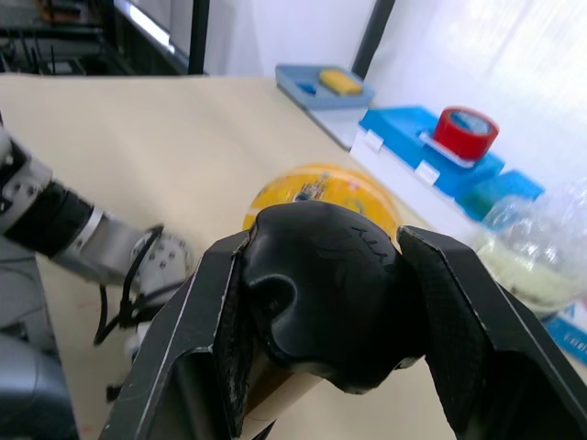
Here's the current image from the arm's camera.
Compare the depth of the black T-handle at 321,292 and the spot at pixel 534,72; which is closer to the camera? It looks like the black T-handle at 321,292 is nearer.
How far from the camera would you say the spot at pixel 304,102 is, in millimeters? It's about 771 mm away.
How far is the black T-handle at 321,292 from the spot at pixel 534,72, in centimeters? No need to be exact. Straight line: 84 cm.
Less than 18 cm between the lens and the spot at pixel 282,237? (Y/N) Y
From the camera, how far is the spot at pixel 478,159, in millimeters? That's 587 mm.
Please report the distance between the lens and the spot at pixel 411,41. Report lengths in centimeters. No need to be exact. Approximately 89 cm.
